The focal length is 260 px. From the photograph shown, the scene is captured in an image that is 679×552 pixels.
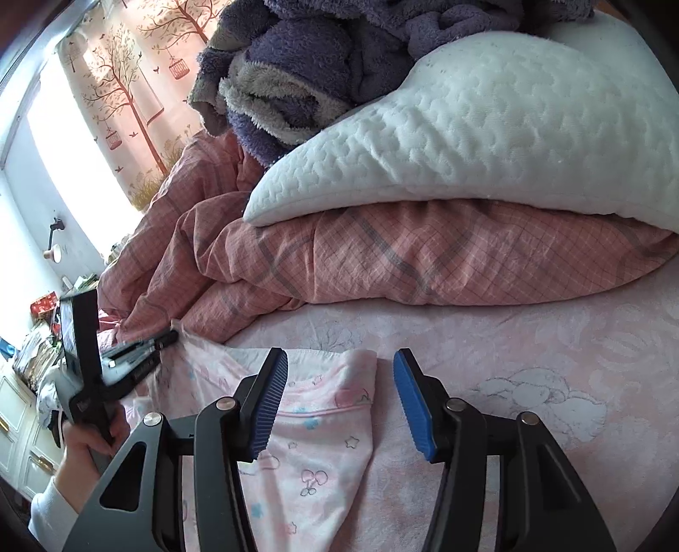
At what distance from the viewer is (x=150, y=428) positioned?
5.5 cm

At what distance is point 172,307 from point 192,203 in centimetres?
18.0

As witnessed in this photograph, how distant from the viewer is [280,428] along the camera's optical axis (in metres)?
0.153

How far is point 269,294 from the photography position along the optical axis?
0.269 metres

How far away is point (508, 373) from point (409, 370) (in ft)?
0.207

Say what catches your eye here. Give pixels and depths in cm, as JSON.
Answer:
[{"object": "pink sheet", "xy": [552, 361], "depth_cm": 9.8}, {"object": "purple fleece blanket", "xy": [306, 64], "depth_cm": 16.5}, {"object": "rumpled pink checked quilt", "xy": [382, 263], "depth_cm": 17.3}, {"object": "pants", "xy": [323, 446], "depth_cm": 13.2}, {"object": "white pillow", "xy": [467, 149], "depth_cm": 10.3}]

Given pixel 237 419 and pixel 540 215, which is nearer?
pixel 237 419

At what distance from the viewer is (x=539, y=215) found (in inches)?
4.39

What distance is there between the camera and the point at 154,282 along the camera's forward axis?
323mm

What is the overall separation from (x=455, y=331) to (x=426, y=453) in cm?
9.8

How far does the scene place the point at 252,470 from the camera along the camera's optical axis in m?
0.142

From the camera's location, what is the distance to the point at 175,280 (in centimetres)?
32.1

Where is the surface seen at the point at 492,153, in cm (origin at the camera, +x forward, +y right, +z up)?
(9.6, 7.2, 6.2)

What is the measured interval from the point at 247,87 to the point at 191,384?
311mm

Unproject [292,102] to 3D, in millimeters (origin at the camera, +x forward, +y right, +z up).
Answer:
(197, -44, 173)

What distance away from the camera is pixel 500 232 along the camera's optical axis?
0.127 metres

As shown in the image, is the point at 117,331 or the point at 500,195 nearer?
the point at 500,195
